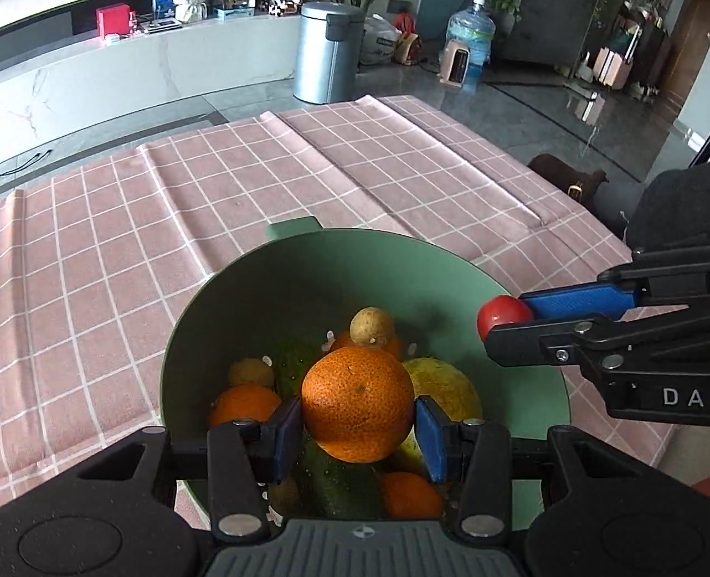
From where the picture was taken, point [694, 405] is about 7.8 cm away.
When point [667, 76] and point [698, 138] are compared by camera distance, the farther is point [667, 76].
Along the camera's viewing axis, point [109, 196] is 36.0 cm out.
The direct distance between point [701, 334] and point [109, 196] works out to 45.6 cm.
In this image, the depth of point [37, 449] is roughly 18.9 cm.
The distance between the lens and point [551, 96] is 233.5 cm.
